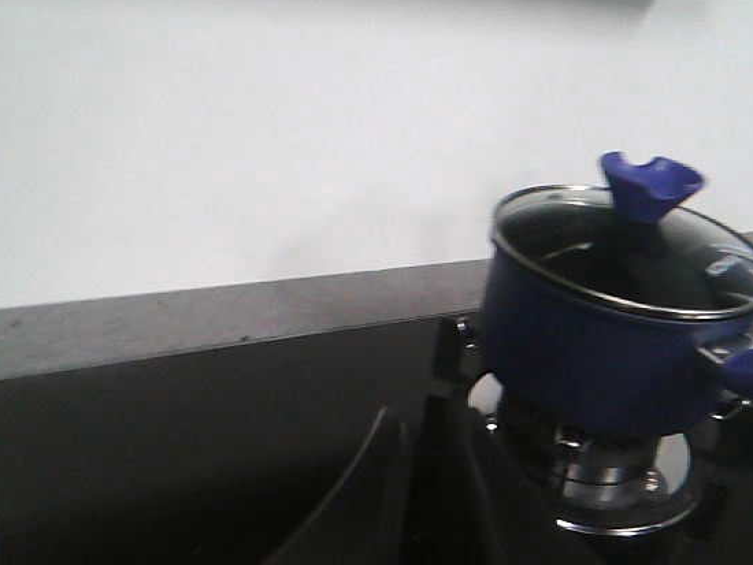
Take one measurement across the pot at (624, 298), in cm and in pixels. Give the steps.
Physical size ≈ 15.4 cm
Opposite edges: (661, 158), (679, 430)
Apparent size = √((679 − 661)² + (430 − 158)²) = 273 px
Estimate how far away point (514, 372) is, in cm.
40.0
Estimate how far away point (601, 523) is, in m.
0.38
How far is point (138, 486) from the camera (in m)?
0.39
